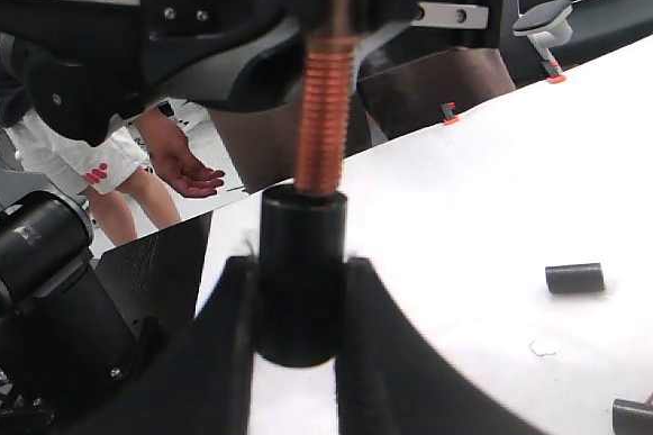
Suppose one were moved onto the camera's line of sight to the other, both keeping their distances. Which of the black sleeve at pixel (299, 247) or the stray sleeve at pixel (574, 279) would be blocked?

the stray sleeve

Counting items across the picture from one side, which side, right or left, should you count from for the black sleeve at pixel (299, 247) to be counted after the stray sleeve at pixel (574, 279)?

right

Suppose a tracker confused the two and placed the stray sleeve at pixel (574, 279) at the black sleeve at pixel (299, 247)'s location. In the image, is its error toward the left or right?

left

